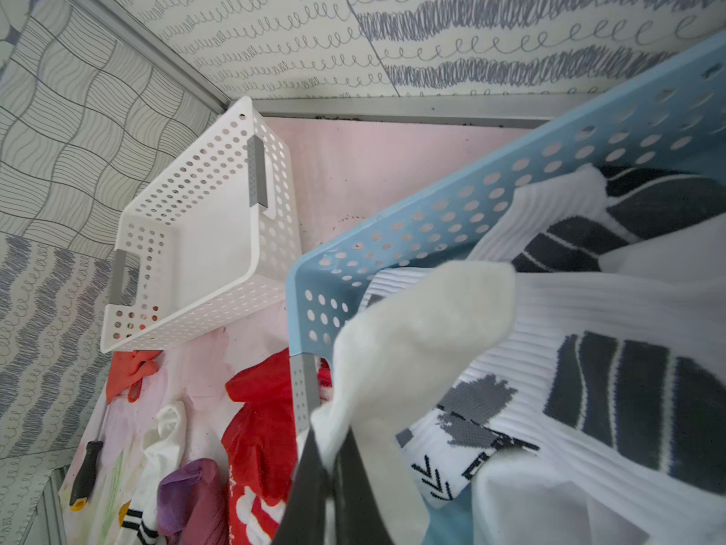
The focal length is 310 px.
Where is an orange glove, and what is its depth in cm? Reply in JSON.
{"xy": [133, 366], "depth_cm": 46.1}
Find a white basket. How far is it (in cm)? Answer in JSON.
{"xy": [215, 243], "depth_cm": 44.3}
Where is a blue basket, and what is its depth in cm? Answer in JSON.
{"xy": [684, 120], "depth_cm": 15.2}
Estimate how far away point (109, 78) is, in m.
0.471
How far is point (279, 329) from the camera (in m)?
0.332
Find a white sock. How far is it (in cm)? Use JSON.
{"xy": [163, 441], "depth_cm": 35.6}
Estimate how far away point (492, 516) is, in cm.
16.8
